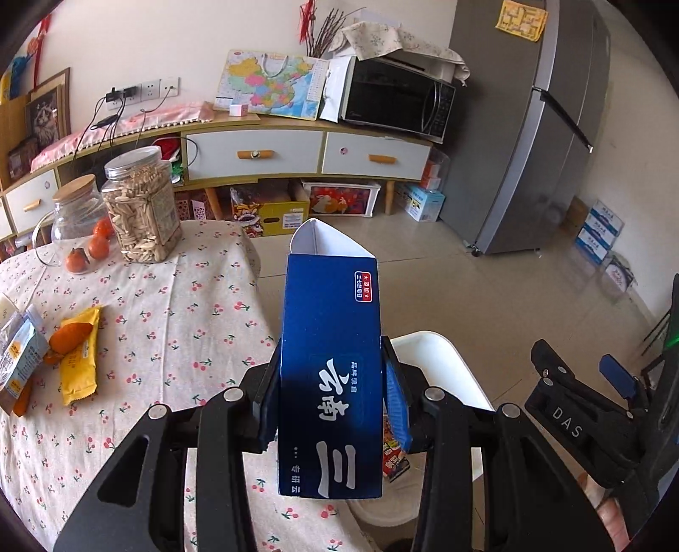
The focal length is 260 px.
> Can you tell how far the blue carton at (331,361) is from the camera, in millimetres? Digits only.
99
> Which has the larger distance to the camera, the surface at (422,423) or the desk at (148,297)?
desk at (148,297)
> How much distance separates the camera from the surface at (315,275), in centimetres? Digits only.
11
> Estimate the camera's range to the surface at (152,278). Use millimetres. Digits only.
289
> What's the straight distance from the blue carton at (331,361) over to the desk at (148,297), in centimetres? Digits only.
28
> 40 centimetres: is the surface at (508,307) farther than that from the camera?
yes
